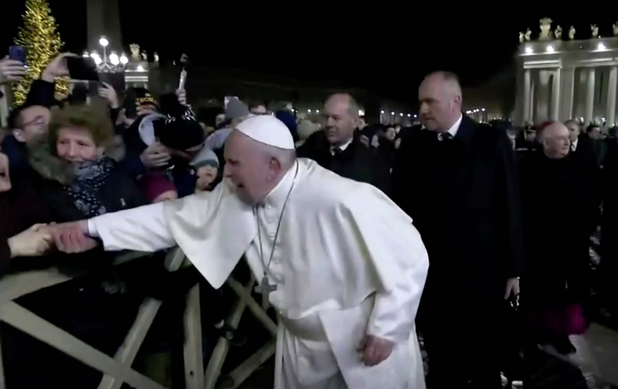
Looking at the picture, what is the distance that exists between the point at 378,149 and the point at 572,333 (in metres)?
2.94

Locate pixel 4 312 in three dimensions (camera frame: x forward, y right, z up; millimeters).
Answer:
(2664, -1287, -501)

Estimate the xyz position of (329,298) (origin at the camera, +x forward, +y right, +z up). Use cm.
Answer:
(296, 9, -49)

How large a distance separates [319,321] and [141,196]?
4.25 feet

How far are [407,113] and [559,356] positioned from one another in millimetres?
51416

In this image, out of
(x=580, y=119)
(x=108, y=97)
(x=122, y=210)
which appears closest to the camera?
(x=122, y=210)

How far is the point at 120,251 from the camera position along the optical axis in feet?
10.4

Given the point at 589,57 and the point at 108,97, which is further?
the point at 589,57

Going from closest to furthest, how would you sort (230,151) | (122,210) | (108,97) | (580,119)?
(230,151)
(122,210)
(108,97)
(580,119)

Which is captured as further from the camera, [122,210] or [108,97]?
[108,97]

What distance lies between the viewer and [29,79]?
16.3m

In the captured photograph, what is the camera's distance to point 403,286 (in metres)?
2.83

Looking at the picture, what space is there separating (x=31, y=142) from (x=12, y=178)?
1.30ft

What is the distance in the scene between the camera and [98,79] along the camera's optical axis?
632 centimetres

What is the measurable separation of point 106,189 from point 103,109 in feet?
1.67

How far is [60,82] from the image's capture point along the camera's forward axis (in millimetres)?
10695

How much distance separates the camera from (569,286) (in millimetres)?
5680

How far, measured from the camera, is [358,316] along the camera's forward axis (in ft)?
9.67

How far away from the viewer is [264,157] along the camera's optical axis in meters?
2.77

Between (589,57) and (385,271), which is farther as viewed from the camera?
(589,57)

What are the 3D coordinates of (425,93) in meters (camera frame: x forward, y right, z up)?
(4.21, 0.78, 0.67)

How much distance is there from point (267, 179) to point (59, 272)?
105 cm

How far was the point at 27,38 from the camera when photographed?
16859 mm
